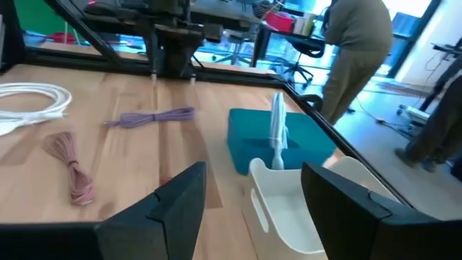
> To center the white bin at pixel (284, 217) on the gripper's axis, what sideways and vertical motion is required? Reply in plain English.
The move is 63 millimetres right and 190 millimetres down.
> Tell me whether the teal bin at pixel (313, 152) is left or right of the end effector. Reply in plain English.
Right, I think.
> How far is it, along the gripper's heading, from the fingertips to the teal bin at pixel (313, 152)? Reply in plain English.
271 millimetres from the fingertips.
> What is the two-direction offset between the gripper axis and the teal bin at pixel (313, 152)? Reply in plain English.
To line the gripper up with the teal bin at pixel (313, 152) in its own frame, it should move 124 millimetres right and 121 millimetres down.
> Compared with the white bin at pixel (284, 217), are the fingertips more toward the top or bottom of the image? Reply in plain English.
The fingertips are closer to the top edge than the white bin at pixel (284, 217).
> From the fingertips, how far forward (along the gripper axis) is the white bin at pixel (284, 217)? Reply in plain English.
Something like 188 millimetres.
